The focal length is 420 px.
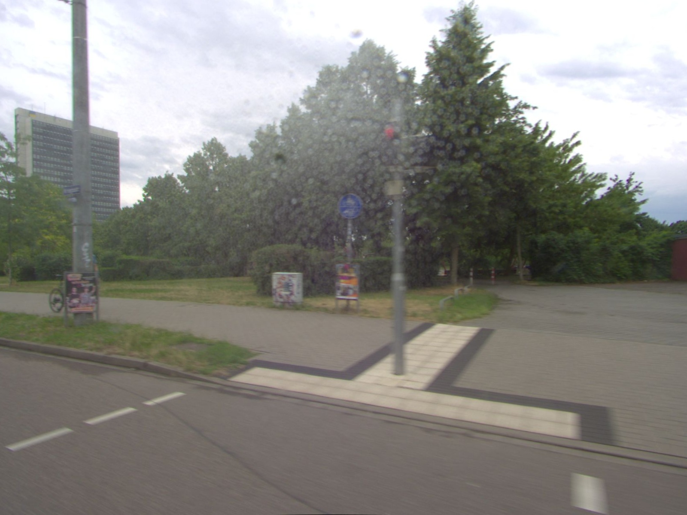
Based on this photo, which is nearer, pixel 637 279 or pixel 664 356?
pixel 664 356

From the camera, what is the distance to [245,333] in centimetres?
835

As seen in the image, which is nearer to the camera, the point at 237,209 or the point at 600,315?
the point at 600,315

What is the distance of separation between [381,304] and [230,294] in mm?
7100

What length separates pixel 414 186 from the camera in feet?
79.0

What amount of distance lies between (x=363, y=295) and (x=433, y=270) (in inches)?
204

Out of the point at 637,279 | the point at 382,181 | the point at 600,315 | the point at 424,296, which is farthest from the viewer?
the point at 637,279

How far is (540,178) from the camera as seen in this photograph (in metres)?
21.6

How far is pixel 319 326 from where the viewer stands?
9.03 m

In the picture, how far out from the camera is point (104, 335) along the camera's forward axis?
8.08 meters

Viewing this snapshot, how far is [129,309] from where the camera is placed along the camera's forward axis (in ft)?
39.3

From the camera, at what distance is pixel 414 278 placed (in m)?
19.7

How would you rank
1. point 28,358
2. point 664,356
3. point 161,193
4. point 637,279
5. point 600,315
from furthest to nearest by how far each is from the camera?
1. point 161,193
2. point 637,279
3. point 600,315
4. point 28,358
5. point 664,356

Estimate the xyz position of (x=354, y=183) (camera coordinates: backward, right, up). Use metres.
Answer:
(-22.21, 0.53, 3.76)

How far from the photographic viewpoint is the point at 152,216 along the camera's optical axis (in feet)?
195

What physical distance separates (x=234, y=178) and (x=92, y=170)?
3077 cm

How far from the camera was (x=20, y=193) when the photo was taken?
23.6m

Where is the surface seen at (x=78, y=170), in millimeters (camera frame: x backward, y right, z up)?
(-9435, -6052, 1909)

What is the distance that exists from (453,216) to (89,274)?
45.6ft

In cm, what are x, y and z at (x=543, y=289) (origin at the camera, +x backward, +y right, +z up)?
(-1992, 929, -143)

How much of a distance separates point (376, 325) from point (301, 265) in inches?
291

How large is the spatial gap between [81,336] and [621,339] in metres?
9.81
